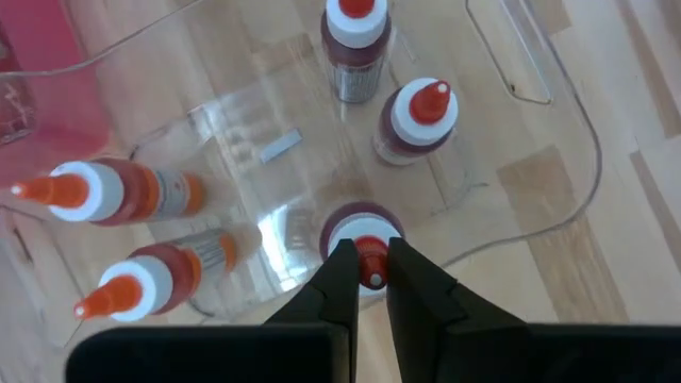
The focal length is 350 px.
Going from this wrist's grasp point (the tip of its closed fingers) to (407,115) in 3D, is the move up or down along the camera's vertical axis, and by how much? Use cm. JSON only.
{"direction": "up", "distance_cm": 5.3}

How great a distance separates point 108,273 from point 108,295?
18 mm

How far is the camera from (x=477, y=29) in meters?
0.248

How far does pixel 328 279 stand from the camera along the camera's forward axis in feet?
0.251

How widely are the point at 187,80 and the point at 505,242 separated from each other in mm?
259

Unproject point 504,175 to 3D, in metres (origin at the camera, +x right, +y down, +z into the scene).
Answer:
(0.116, -0.014, 0.245)

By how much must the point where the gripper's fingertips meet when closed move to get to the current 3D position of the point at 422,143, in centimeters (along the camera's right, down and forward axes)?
(2.5, -4.2, 4.2)

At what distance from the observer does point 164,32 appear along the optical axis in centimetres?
25.4

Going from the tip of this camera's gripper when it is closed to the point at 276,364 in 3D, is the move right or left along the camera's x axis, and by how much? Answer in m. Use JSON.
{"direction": "left", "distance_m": 0.017}

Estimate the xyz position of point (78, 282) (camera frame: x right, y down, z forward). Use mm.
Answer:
(-196, 65, 252)

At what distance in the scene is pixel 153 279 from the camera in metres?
0.152

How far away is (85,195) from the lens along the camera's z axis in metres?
0.150

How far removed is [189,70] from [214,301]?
170mm

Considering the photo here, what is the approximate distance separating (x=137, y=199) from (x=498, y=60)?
24.9cm

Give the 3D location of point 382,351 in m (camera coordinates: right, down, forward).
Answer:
(0.028, 0.112, 0.245)

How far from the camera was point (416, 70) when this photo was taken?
0.814 feet

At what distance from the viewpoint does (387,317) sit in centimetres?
24.6

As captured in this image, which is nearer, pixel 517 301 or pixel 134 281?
pixel 134 281

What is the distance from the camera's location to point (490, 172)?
0.246m

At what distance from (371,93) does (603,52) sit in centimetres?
17.1

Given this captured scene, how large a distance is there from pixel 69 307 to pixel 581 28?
0.426m

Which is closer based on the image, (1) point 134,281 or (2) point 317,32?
(1) point 134,281

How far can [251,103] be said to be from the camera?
0.251 metres

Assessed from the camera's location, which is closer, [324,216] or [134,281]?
[134,281]

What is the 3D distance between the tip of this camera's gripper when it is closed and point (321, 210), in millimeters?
141
